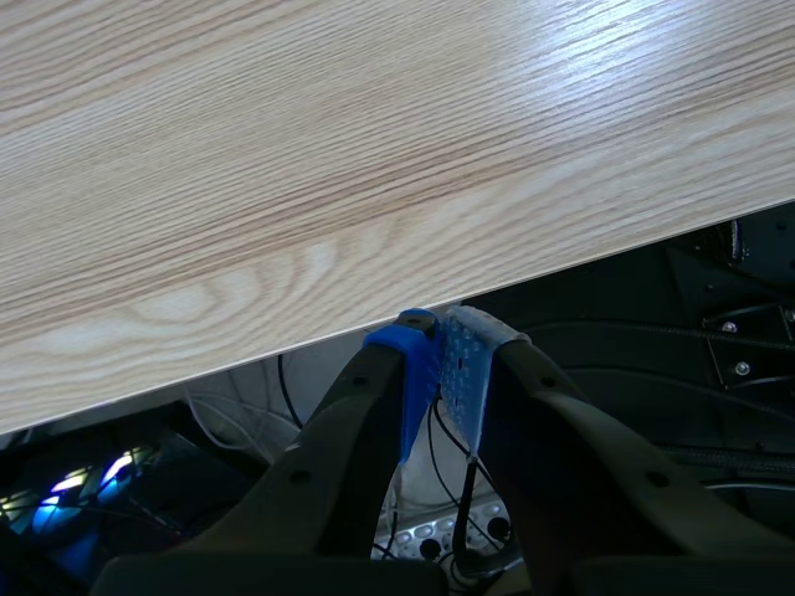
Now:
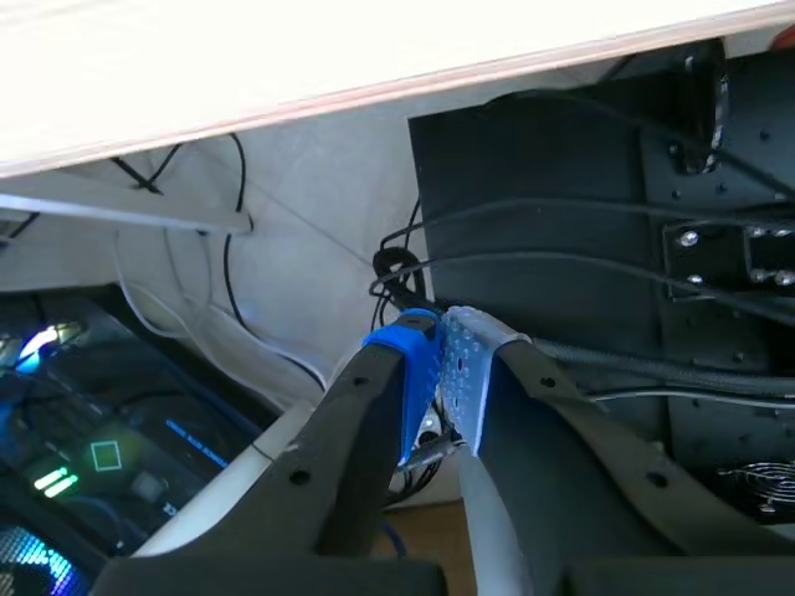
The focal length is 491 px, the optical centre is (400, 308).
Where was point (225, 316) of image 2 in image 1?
[284, 421]
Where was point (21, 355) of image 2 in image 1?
[102, 482]
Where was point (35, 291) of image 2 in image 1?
[112, 419]
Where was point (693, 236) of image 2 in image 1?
[732, 326]
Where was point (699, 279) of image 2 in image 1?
[748, 366]
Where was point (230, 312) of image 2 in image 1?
[288, 417]
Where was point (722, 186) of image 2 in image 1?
[751, 276]
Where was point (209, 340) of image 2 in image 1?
[270, 447]
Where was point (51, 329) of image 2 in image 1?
[127, 454]
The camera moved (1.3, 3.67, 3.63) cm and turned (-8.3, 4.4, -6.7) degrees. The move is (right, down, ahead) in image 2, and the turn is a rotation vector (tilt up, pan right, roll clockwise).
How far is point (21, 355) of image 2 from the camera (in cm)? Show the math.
In image 1: (102, 482)
Lens distortion: small
Corrected for the turn = (102, 482) rotated by (8.3, -4.4, 6.7) degrees = (45, 374)
Shift in x = 45 - 21 = 24 px
Pixels from centre = 45 - 400 = -355 px
Depth = (focal length * move right - pixels from centre * move ahead) / shift = (491 * 1.3 - (-355) * 3.63) / 24 = (638.3 - (-1288.65)) / 24 = 1926.95 / 24 = 80.3 cm
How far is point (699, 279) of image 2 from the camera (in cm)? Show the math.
In image 1: (748, 366)
Lens distortion: small
Corrected for the turn = (748, 366) rotated by (8.3, -4.4, 6.7) degrees = (686, 329)
Shift in y = 329 - 279 = 50 px
Pixels from centre = 329 - 308 = 21 px
Depth = (focal length * move down - pixels from centre * move ahead) / shift = (491 * 3.67 - 21 * 3.63) / 50 = (1801.97 - 76.23) / 50 = 1725.74 / 50 = 34.5 cm
